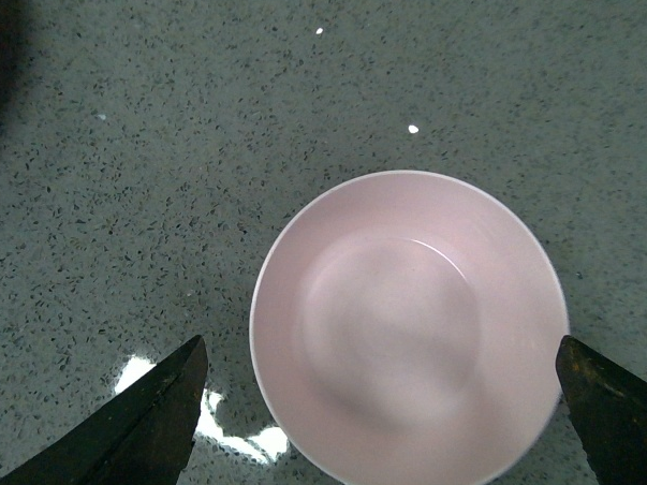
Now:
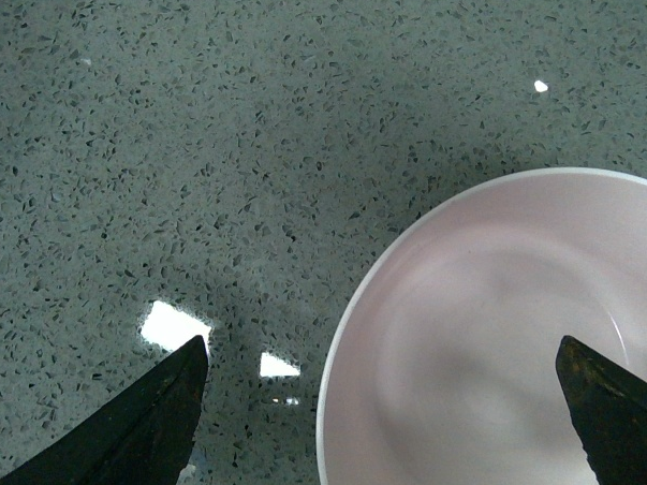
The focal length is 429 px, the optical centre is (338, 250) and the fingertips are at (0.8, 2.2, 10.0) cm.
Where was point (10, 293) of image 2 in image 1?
[40, 273]
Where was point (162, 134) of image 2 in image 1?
[154, 163]
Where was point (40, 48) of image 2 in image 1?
[70, 108]
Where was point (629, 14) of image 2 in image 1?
[469, 83]
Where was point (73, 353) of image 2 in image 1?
[85, 315]
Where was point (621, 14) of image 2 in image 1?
[464, 83]
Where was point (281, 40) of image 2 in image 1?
[237, 101]
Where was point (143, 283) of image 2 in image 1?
[137, 265]
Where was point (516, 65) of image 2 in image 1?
[396, 116]
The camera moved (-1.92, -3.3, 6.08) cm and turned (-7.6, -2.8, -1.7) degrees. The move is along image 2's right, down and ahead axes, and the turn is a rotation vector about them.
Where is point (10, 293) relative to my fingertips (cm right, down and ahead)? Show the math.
In image 1: (40, 273)
Lens distortion: small
Without the rotation = (40, 273) rotated by (7.6, 2.8, 1.7) degrees = (70, 208)
Parallax in y = 208 - 293 = -85 px
Pixels from centre = 208 - 250 = -42 px
Depth = (focal length · move down - pixels from centre · move ahead) / parallax = (429 · (-3.3) - (-42) · 6.08) / (-85) = (-1415.7 - (-255.36)) / (-85) = -1160.34 / (-85) = 13.7 cm
Right of the camera ≈ -10.7 cm
Down from the camera ≈ 1.4 cm
Offset = (right, down, depth) - fingertips = (-10.7, 1.4, 13.7) - (0.8, 2.2, 10.0) = (-11.5, -0.8, 3.7) cm
Between the fingers? no
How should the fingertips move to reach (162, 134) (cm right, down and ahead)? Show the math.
In image 1: (154, 163)
Lens distortion: small
Without the rotation = (154, 163) rotated by (7.6, 2.8, 1.7) degrees = (176, 99)
Parallax in y = 99 - 134 = -35 px
Pixels from centre = 99 - 250 = -151 px
Depth = (focal length · move down - pixels from centre · move ahead) / parallax = (429 · (-3.3) - (-151) · 6.08) / (-35) = (-1415.7 - (-918.08)) / (-35) = -497.62 / (-35) = 14.2 cm
Right of the camera = (x - centre x) · depth / focal length = (162 - 338) · 14.2 / 429 = -5.8 cm
Down from the camera = (y - centre y) · depth / focal length = (134 - 250) · 14.2 / 429 = -3.8 cm
Offset = (right, down, depth) - fingertips = (-5.8, -3.8, 14.2) - (0.8, 2.2, 10.0) = (-6.6, -6.0, 4.2) cm
Between the fingers? no
